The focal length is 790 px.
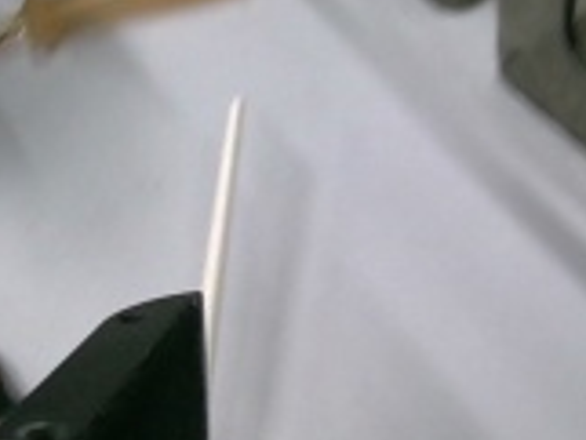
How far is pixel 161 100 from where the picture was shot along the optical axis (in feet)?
0.876

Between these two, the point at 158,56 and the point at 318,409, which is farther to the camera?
the point at 158,56

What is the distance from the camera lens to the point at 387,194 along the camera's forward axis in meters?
0.222

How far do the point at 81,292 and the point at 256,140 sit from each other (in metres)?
0.068

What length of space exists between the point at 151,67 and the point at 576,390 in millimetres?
177

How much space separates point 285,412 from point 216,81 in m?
0.121

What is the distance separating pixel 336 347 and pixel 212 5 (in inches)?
5.77

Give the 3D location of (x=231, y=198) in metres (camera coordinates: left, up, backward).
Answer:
(0.017, 0.006, -0.234)

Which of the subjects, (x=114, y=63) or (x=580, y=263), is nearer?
(x=580, y=263)

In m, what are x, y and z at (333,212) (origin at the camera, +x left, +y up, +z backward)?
(-0.012, 0.002, -0.223)

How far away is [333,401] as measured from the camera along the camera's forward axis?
0.189m

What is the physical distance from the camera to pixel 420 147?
230 mm

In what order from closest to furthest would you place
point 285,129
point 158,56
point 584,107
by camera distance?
1. point 584,107
2. point 285,129
3. point 158,56

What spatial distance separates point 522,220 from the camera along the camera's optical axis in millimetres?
206

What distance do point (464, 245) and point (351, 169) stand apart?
4.3 cm

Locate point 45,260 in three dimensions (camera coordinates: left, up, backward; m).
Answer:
(0.070, -0.012, -0.237)

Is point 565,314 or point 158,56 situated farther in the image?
point 158,56

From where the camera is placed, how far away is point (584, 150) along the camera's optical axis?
0.703 feet

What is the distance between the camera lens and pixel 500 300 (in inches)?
7.63

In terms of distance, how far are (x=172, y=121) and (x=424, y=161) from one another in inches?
3.27

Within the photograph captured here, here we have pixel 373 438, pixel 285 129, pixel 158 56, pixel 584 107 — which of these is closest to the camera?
pixel 373 438

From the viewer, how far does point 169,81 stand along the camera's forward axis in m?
0.272

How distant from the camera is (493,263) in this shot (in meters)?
0.201
